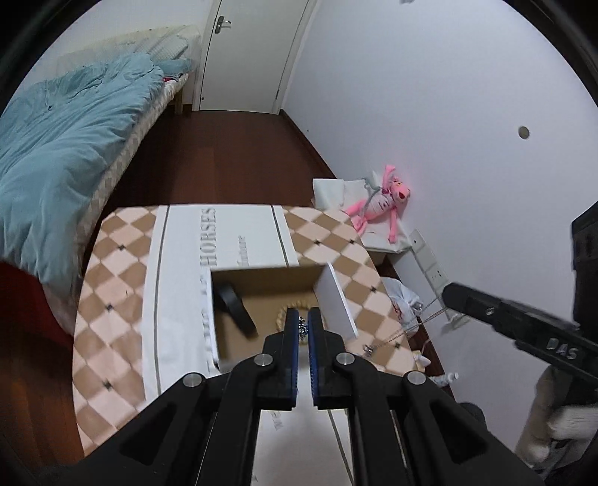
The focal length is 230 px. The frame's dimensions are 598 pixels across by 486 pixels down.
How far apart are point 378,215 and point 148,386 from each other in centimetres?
99.6

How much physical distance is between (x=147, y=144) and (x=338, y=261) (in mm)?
1672

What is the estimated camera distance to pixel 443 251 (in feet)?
2.523

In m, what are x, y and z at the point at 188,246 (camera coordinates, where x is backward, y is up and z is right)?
(-0.375, 0.014, -0.198)

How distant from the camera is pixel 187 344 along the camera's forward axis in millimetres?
275

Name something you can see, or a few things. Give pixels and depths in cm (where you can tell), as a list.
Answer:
- beige beaded bracelet (280, 321)
- blue duvet (64, 157)
- checkered cloth (112, 299): 26.7 cm
- necklace chain (400, 333)
- white runner (239, 232): 42.9 cm
- silver chain bracelet (303, 329)

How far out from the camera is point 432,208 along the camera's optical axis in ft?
2.607

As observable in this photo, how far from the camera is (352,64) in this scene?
1041mm

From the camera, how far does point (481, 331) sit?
605 mm

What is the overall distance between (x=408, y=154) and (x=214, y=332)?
99.2 cm

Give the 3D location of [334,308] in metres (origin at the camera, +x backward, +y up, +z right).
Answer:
(-0.331, -0.080, 0.050)

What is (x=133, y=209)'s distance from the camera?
0.382m

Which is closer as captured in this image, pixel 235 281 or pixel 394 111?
pixel 235 281

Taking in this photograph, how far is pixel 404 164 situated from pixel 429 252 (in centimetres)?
40.2

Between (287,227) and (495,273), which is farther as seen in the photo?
(495,273)

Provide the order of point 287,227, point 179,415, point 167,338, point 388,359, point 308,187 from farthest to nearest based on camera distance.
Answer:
1. point 308,187
2. point 287,227
3. point 388,359
4. point 167,338
5. point 179,415

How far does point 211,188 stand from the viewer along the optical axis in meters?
1.156

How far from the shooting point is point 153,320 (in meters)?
0.276
